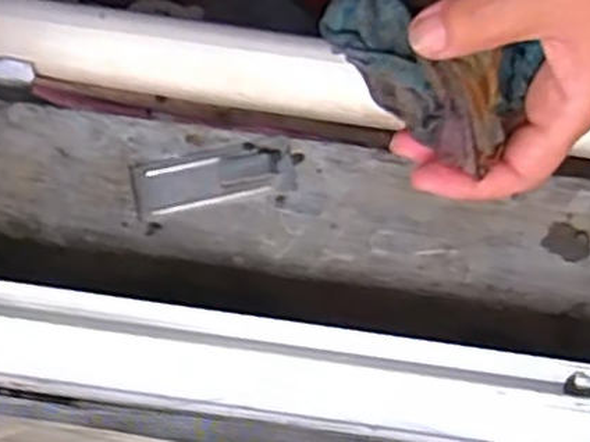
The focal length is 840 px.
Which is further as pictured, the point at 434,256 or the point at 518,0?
the point at 434,256

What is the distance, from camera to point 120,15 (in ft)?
1.497

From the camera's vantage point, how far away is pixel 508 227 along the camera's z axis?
0.417 m

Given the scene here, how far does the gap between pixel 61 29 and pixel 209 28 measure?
3.06 inches

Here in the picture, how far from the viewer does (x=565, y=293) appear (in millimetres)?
410

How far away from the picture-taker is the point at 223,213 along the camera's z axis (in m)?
0.422

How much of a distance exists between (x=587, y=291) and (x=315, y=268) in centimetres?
13.6

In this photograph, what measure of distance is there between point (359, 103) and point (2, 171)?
0.186 metres

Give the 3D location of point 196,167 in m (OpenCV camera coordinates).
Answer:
(-0.050, -0.027, 0.429)

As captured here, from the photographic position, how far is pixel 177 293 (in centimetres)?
40.4

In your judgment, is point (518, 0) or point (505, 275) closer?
point (518, 0)

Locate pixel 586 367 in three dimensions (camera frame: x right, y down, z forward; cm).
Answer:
(13.4, 6.8, 38.2)

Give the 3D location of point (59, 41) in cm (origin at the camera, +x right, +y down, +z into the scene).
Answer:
(-12.6, -9.7, 45.6)

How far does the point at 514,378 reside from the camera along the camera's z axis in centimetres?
37.9

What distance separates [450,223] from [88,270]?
0.179m

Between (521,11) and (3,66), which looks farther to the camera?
(3,66)

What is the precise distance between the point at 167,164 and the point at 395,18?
0.162 metres

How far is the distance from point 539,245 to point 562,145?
11.2 cm

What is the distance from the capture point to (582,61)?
0.960 ft

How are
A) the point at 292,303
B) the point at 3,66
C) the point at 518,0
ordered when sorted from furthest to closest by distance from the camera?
1. the point at 3,66
2. the point at 292,303
3. the point at 518,0

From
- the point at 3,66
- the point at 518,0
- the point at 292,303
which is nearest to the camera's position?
the point at 518,0

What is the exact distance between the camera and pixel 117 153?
1.413 ft

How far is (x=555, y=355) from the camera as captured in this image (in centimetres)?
38.9
